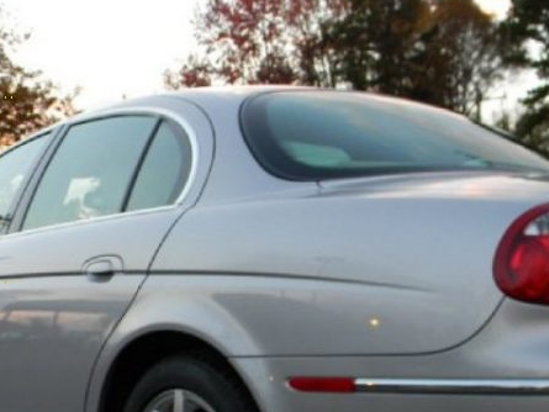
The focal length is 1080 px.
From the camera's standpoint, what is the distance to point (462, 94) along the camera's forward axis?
44362mm

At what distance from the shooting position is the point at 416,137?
342 cm

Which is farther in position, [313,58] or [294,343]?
[313,58]

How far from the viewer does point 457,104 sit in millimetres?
42745

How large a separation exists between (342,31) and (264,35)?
258cm

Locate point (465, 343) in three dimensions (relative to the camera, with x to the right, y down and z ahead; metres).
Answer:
(0.42, 0.30, 2.31)

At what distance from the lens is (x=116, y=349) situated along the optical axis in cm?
312

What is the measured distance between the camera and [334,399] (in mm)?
2483

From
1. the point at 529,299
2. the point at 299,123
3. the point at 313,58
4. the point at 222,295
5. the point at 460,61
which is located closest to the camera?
the point at 529,299

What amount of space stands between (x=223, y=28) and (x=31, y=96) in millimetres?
9387

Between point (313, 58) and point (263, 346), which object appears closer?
point (263, 346)

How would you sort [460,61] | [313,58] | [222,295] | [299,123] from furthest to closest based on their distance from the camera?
[460,61]
[313,58]
[299,123]
[222,295]

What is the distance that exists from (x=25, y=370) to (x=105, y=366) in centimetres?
48

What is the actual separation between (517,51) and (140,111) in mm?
48468

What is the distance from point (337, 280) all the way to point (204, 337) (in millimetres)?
446

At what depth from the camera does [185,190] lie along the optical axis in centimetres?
322

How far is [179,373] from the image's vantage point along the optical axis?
9.49ft

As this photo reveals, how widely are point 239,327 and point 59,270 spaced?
96 centimetres

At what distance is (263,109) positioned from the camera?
3369 millimetres

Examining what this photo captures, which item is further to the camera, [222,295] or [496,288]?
[222,295]

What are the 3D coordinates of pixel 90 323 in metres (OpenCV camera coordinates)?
(-0.55, 0.35, 3.24)

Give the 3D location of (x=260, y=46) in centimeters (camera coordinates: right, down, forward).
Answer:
(-40, -495, 3414)

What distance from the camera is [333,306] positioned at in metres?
2.54
